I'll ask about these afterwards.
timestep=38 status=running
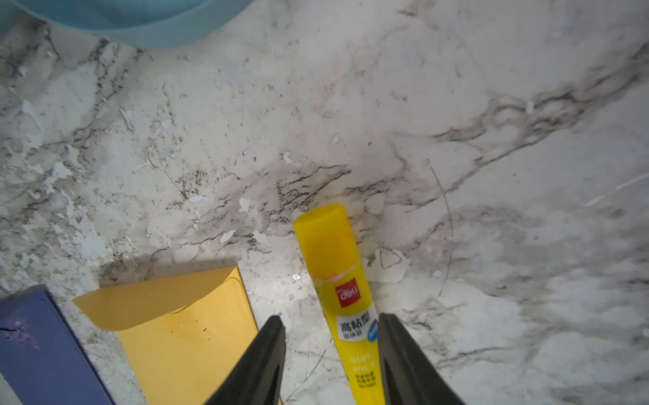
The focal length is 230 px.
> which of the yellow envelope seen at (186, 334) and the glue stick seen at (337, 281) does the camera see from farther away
yellow envelope
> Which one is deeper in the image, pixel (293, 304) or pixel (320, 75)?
pixel (293, 304)
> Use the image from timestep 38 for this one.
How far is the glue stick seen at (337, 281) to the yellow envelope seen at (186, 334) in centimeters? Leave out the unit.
12.4
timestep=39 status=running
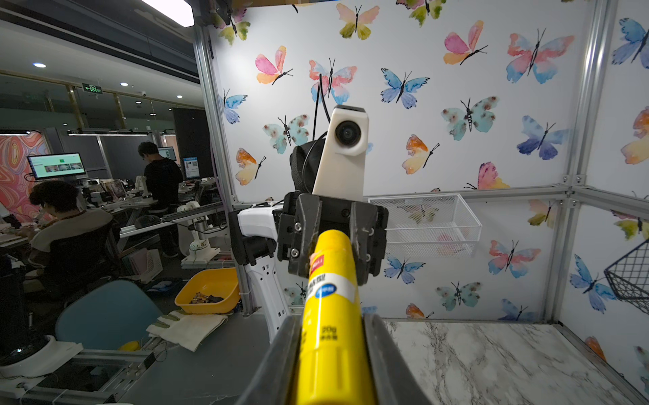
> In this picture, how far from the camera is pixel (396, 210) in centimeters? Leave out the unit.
72.8
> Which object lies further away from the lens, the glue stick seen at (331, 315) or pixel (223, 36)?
pixel (223, 36)
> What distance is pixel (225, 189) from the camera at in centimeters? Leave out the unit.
74.7
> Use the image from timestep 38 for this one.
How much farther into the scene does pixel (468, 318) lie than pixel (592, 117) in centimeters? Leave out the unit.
2.7
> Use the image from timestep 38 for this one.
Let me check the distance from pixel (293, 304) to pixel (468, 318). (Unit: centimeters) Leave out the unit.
9.5
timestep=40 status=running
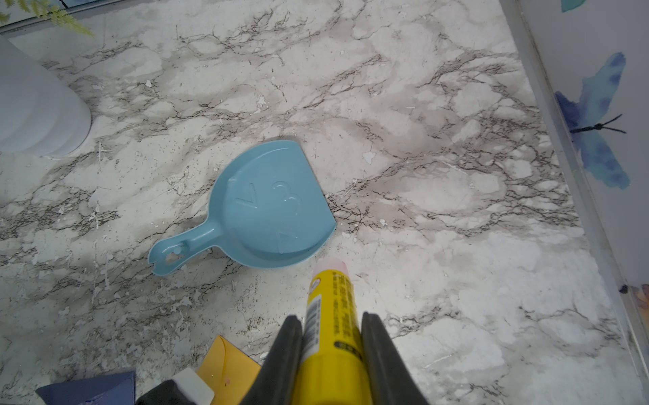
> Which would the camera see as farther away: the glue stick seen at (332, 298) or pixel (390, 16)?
pixel (390, 16)
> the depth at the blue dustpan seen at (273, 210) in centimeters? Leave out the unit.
28.4
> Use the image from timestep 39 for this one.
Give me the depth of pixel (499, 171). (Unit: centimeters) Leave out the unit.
68.5
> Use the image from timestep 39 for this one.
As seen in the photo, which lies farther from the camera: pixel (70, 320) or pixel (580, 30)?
pixel (70, 320)
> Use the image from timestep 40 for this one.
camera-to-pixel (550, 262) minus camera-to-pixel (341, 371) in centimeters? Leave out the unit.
18.5
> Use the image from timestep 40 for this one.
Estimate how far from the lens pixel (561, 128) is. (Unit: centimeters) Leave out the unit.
31.2
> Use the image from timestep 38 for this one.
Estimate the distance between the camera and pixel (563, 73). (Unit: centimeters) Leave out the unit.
9.0
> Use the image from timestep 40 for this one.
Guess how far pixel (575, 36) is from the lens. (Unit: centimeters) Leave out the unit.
28.7
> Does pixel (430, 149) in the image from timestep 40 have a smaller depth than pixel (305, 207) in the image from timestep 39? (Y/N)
N
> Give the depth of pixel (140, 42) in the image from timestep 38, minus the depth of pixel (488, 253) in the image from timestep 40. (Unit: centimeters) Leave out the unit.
-15.3
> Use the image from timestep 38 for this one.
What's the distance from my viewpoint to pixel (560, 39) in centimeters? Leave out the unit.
8.8
